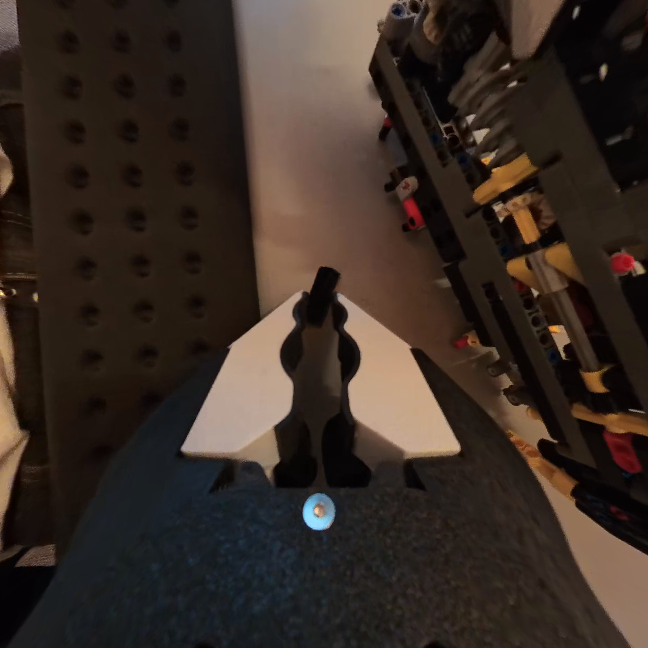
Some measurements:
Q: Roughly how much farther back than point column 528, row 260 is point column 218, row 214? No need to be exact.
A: Roughly 0.03 m
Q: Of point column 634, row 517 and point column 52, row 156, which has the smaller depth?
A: Point column 634, row 517
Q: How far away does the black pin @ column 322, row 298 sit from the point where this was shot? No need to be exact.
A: Roughly 0.15 m
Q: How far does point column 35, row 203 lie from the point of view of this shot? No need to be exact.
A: Roughly 0.12 m
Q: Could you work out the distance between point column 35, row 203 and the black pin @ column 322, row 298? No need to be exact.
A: Roughly 0.14 m
